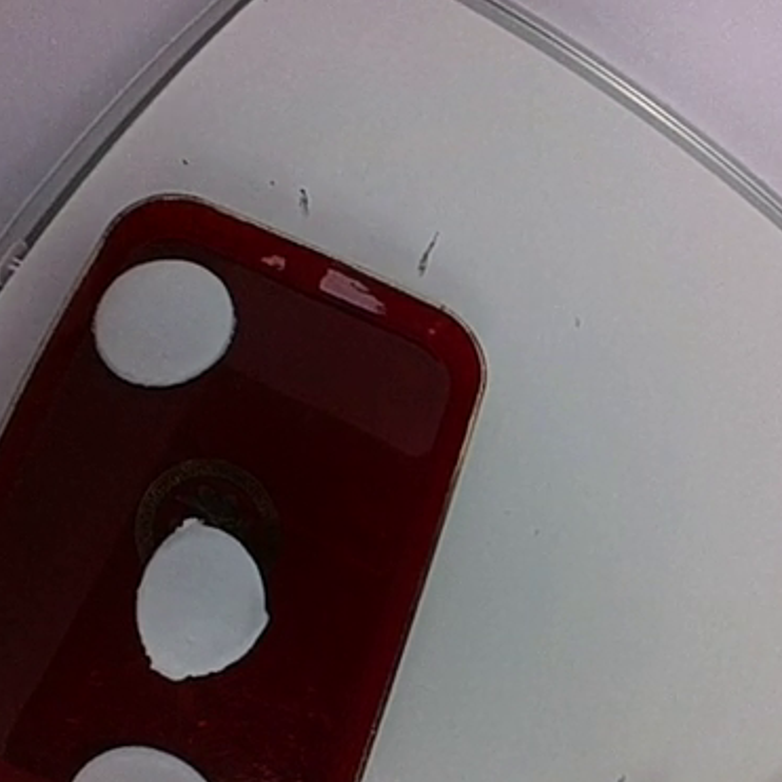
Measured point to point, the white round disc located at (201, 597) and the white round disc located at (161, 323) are 108 millimetres apart.
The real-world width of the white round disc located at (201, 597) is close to 54 millimetres.
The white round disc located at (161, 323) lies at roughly 267 millimetres from the camera.
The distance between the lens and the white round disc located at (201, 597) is 255 millimetres.
